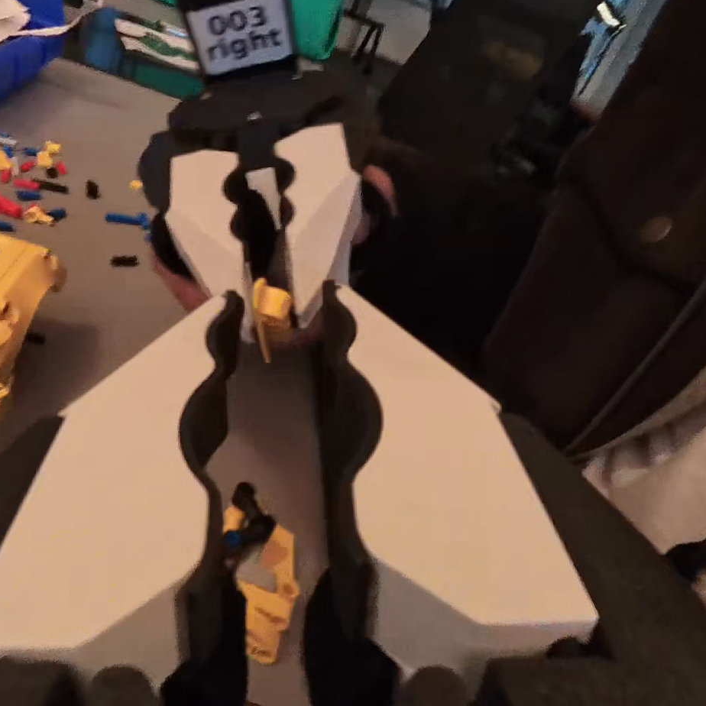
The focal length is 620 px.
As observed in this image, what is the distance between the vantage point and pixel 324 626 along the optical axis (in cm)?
22.2

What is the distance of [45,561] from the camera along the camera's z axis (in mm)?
68

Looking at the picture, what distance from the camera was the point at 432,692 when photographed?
60mm

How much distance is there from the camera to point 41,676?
0.189 feet

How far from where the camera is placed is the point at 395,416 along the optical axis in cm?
9.6

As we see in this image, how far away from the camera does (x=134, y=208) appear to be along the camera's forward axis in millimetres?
439

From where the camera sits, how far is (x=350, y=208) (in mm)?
193

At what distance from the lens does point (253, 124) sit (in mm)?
236
